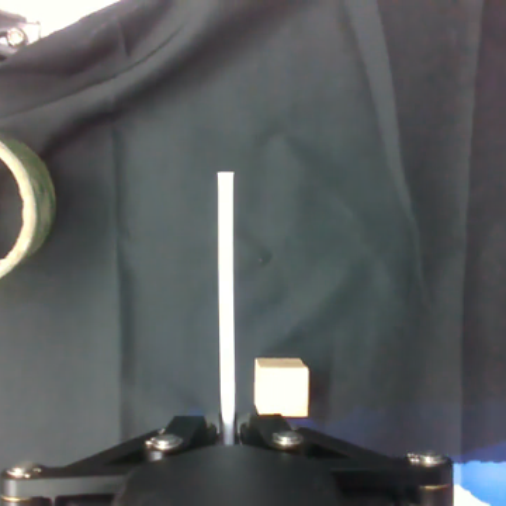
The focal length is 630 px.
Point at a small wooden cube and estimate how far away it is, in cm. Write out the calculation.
Position in the image: (280, 373)
Edges: (255, 387), (308, 387)
Size in pixels = 308 - 255 = 53 px
True size ≈ 3.3 cm
Distance = focal length * true size / size in pixels = 630 * 3.3 / 53 = 39.2 cm
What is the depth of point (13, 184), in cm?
40.1
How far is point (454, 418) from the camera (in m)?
0.424
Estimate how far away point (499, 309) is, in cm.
42.5
